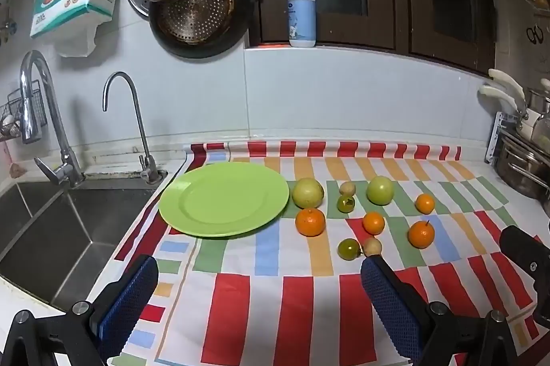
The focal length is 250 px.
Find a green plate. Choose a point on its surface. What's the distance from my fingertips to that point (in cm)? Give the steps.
Where the fingertips would meet: at (258, 250), depth ≈ 13.1 cm
Green plate: at (223, 198), depth ≈ 42.8 cm
Forward = object depth − fingertip depth = 42.8 − 13.1 = 29.7 cm
Right of the fingertips ≈ -6.3 cm
Down from the fingertips ≈ -1.3 cm
Straight-line distance = √(forward² + right² + down²) = √(29.7² + (-6.3)² + (-1.3)²) = 30.4 cm
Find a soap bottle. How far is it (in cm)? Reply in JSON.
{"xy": [301, 0], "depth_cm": 40.2}
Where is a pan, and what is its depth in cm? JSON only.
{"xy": [201, 25], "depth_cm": 40.5}
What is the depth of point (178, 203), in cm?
40.7
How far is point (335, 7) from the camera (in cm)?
45.9
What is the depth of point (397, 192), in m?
0.420
